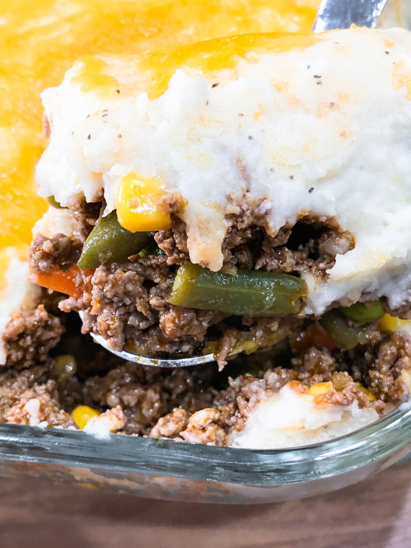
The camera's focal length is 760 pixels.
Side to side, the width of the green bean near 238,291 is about 0.3 inches.
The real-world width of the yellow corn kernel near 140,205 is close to 0.4 inches.
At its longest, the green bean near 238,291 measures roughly 1.0 inches.
